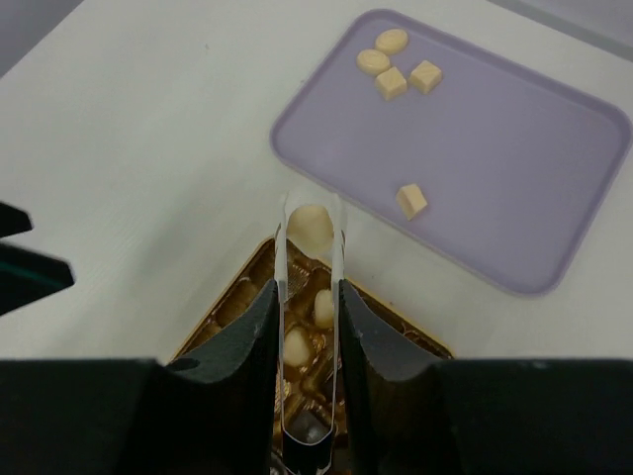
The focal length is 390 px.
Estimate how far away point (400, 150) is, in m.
0.390
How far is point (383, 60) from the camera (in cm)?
41.4
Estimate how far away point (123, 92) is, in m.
0.451
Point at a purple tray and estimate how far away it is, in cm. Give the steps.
Position in the image: (512, 153)
Endpoints: (317, 70), (592, 215)
Size in the image = sqrt((592 - 317)^2 + (215 - 70)^2) = 311 px
True size: about 31.0 cm
Distance = focal length * true size / size in the image = 390 * 31.0 / 311 = 38.9 cm
